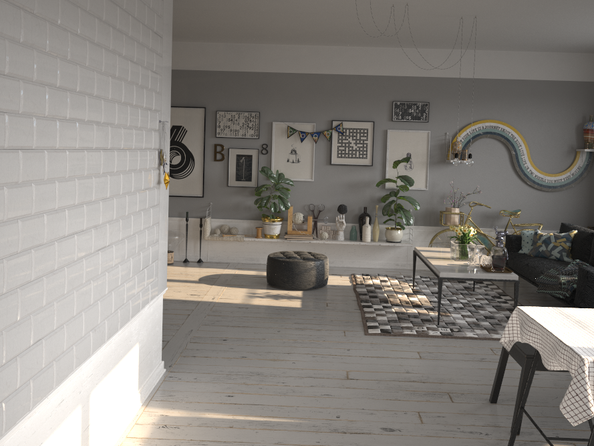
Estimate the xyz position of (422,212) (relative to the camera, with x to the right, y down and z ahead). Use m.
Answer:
(1.72, -0.15, 8.08)

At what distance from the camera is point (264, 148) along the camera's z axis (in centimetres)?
803

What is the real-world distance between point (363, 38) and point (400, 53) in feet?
2.69

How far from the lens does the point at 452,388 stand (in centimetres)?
410

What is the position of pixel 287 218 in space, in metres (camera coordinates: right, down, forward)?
(-0.13, -0.06, 8.15)

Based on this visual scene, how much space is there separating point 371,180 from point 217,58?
269 centimetres

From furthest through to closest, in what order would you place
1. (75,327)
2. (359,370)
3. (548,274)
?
(548,274) → (359,370) → (75,327)

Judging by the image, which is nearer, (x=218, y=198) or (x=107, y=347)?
(x=107, y=347)

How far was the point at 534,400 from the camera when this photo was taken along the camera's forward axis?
156 inches

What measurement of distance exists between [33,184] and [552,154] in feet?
24.0

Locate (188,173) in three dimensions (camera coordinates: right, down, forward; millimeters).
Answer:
(-1486, -680, 8103)

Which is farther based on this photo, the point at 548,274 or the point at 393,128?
the point at 393,128

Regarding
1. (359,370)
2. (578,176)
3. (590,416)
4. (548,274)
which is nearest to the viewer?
(590,416)

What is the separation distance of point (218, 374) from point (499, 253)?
2.84 metres

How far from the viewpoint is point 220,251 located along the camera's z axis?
8.24m

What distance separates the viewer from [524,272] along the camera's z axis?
6731mm

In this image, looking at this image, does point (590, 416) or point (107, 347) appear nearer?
point (590, 416)

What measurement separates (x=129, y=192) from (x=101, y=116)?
587 mm

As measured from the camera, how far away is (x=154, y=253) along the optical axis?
379 centimetres

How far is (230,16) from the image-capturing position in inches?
246

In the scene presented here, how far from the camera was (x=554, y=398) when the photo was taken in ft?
13.1

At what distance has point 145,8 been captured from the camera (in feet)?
10.9

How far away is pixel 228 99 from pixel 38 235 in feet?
19.8
